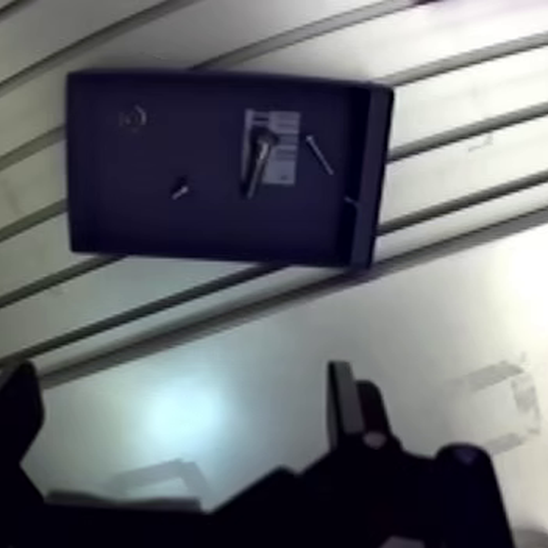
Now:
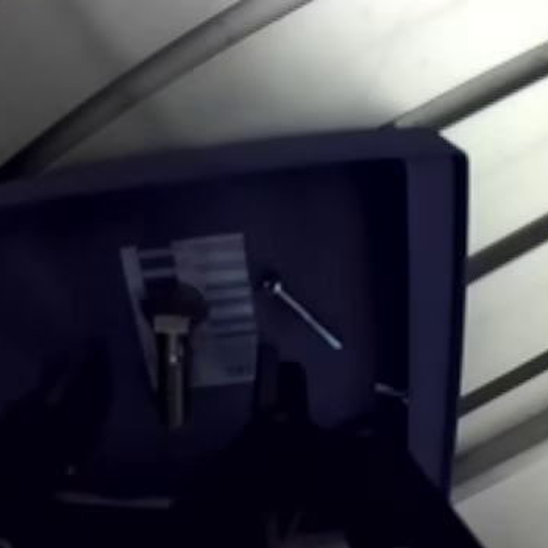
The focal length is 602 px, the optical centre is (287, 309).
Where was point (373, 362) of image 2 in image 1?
[345, 186]
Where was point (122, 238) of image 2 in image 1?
[247, 104]
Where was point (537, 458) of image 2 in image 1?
[422, 266]
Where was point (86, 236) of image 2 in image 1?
[233, 100]
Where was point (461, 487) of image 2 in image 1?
[380, 274]
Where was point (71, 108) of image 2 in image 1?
[240, 46]
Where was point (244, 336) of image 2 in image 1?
[290, 161]
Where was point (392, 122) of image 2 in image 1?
[370, 82]
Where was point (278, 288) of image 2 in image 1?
[310, 138]
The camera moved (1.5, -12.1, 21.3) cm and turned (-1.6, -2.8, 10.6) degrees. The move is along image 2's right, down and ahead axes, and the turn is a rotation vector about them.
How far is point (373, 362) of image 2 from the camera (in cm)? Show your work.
In image 1: (345, 186)
Lens distortion: small
Without the rotation = (345, 186) rotated by (1.6, 2.8, -10.6) degrees = (350, 156)
Shift in y = 156 - 362 = -206 px
Pixels from centre = 156 - 309 = -153 px
Depth = (focal length * move down - pixels from centre * move ahead) / shift = (602 * (-12.1) - (-153) * 21.3) / (-206) = (-7284.2 - (-3258.9)) / (-206) = -4025.3 / (-206) = 19.5 cm
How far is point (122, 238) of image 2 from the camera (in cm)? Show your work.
In image 1: (247, 104)
Lens distortion: too large to triangulate
Depth by eye: about 16.7 cm
